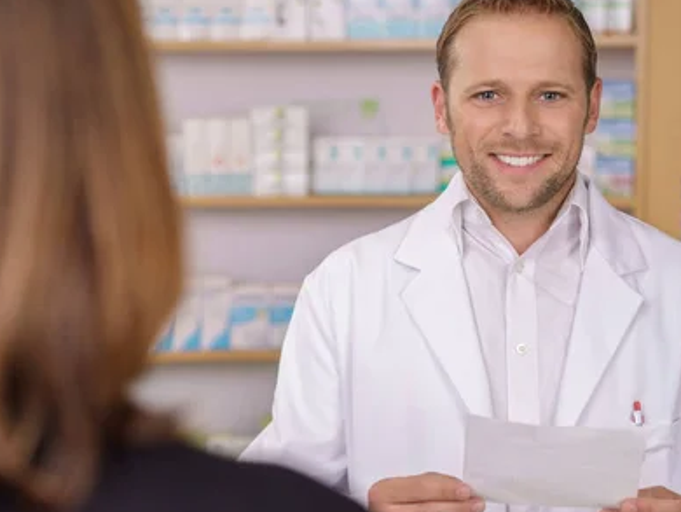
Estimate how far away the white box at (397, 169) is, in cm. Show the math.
Edges: (399, 136), (398, 193)
Actual size ~ 19.2 cm
Size in pixels = sqrt((399 - 398)**2 + (193 - 136)**2) = 57 px
Focal length ~ 1200 px
Distance from the camera = focal length * actual size / size in pixels = 1200 * 19.2 / 57 = 404.2 cm
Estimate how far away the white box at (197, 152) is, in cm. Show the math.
Edges: (194, 118), (197, 195)
Actual size ~ 26.0 cm
Size in pixels = sqrt((197 - 194)**2 + (195 - 118)**2) = 77 px
Distance from the camera = focal length * actual size / size in pixels = 1200 * 26.0 / 77 = 405.2 cm
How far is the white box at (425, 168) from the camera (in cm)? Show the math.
Edges: (426, 138), (424, 193)
Actual size ~ 18.7 cm
Size in pixels = sqrt((426 - 424)**2 + (193 - 138)**2) = 55 px
Distance from the camera = focal length * actual size / size in pixels = 1200 * 18.7 / 55 = 408.0 cm
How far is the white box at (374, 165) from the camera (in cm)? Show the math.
Edges: (377, 136), (375, 193)
Actual size ~ 19.3 cm
Size in pixels = sqrt((377 - 375)**2 + (193 - 136)**2) = 57 px
Distance from the camera = focal length * actual size / size in pixels = 1200 * 19.3 / 57 = 406.3 cm
